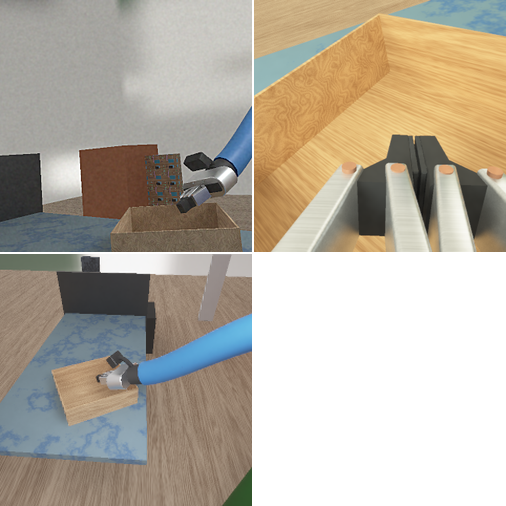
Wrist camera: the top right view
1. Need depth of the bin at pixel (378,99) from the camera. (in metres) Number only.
0.258
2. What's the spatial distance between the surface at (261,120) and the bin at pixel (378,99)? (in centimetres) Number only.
11.8
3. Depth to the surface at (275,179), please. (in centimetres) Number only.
21.2
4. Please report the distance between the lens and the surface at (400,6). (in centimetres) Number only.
195.6
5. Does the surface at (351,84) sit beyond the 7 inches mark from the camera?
yep
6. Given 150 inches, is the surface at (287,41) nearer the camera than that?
yep
